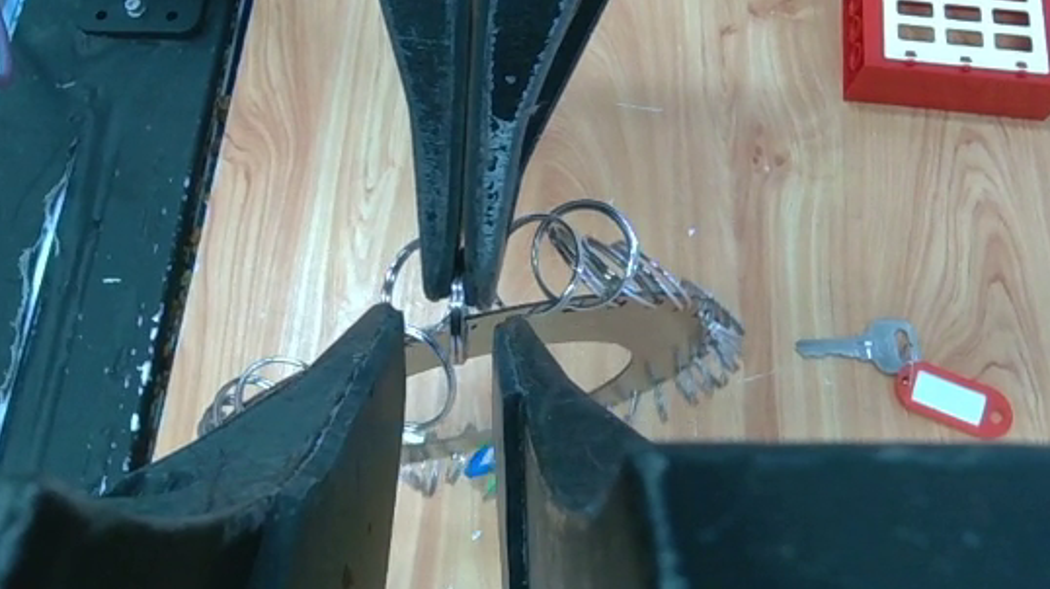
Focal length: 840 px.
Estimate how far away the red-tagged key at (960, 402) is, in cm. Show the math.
Real size ≈ 5.0 cm
Edges: (897, 378), (1012, 422)
Size in pixels = √((1012 - 897)² + (422 - 378)²) = 123 px
Distance = focal length × real size / size in pixels = 840 × 5.0 / 123 = 34.1 cm
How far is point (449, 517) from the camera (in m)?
0.354
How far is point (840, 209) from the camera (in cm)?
39.5
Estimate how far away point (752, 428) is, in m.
0.360
